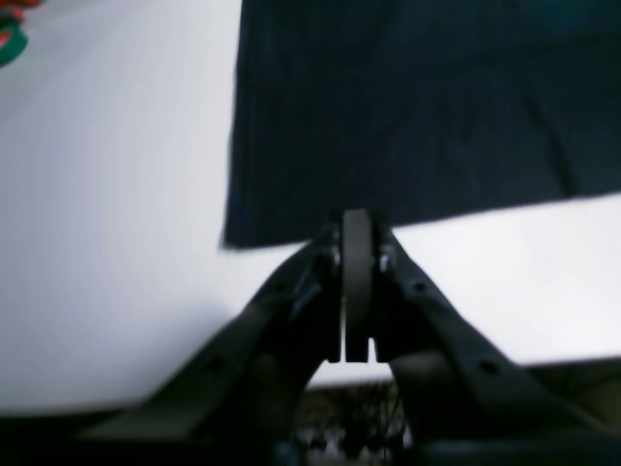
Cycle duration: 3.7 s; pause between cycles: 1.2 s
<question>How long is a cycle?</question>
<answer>A cycle lasts 3.7 s.</answer>
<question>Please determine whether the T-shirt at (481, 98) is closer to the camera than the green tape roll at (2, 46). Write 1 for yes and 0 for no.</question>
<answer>1</answer>
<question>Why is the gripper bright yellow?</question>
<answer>The gripper isn't yellow; it is black.</answer>
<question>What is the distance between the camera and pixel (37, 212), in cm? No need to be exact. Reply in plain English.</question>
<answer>It's about 32 centimeters away.</answer>
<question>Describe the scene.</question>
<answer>A dark piece of fabric lies flat on a pale work surface, with a black gripper reaching in from the bottom. Part of a green and red object shows at the upper left edge. Blurry clutter is visible beyond the near edge of the surface.</answer>
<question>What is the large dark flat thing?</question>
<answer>A piece of cloth</answer>
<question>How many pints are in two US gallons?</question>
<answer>16 pints</answer>
